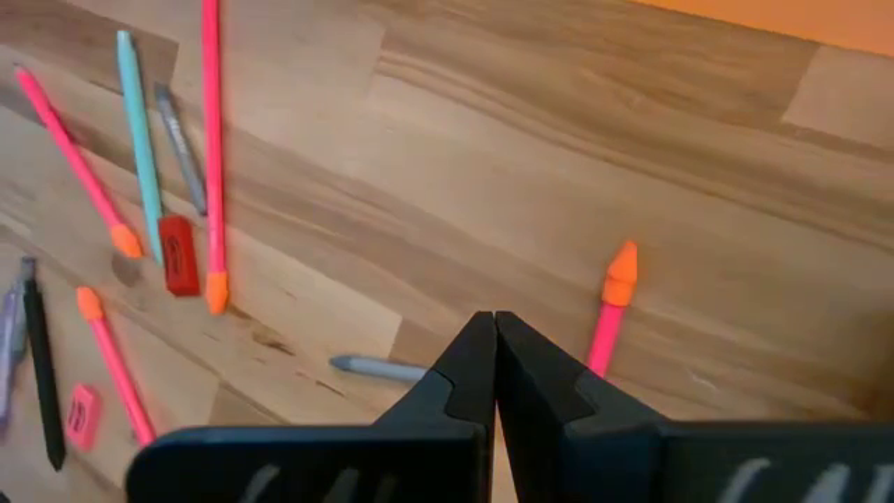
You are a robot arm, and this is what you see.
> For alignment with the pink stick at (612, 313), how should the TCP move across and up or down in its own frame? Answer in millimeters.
52 millimeters right, 32 millimeters down
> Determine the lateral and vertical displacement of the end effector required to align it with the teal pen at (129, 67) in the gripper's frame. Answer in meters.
0.213 meters left, 0.065 meters up
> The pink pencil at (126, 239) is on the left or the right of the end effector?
Left
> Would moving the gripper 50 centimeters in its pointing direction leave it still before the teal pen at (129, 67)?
No
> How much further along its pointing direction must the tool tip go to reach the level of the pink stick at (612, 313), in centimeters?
6.6 centimeters
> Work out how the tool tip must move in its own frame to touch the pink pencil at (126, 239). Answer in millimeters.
224 millimeters left, 39 millimeters down, 177 millimeters forward
